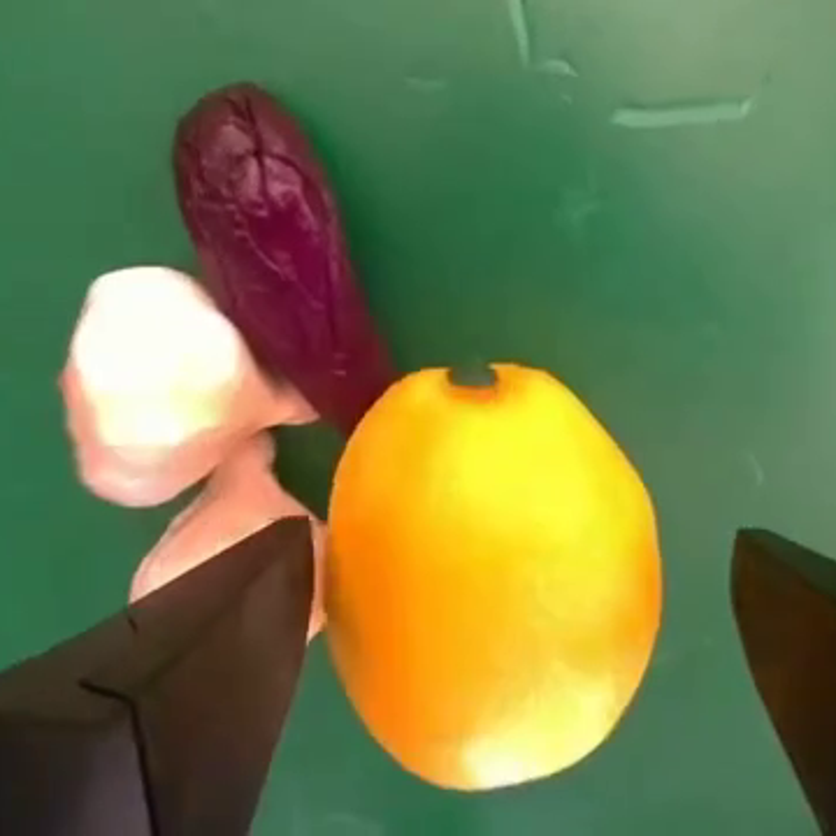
If the image is given a quarter turn clockwise, would the long purple eggplant end up above or below the orange fruit at pixel (495, 577)?
Above.
For a person facing the camera, which one is on their right, the long purple eggplant or the orange fruit at pixel (495, 577)?
The long purple eggplant.
Suppose the image is mirrored top-to-bottom; is the orange fruit at pixel (495, 577) then positioned higher in it than the long purple eggplant?
Yes.
